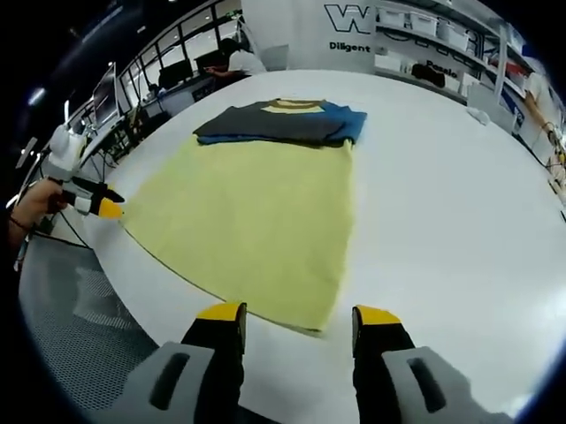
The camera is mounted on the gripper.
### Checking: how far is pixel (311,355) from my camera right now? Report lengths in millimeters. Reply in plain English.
The range from the camera to pixel (311,355) is 109 mm.

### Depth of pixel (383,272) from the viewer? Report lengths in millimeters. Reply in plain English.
Measured from the camera, pixel (383,272) is 141 mm away.

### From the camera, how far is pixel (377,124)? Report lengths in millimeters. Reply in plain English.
The image puts pixel (377,124) at a depth of 300 mm.

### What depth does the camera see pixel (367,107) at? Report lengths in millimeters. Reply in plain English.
The estimated depth of pixel (367,107) from the camera is 359 mm.

